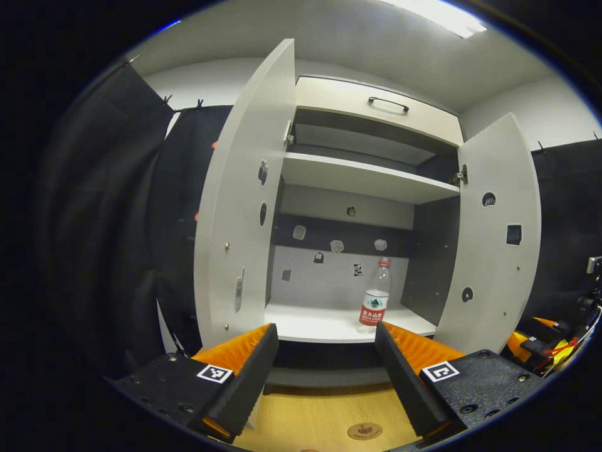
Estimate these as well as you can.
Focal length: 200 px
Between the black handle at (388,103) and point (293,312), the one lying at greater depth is point (293,312).
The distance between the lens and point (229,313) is 0.183 m.
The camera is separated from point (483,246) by 0.299 m.
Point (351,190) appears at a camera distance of 0.648 m.
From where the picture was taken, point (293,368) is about 0.439 m away.
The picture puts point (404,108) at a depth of 0.398 m.
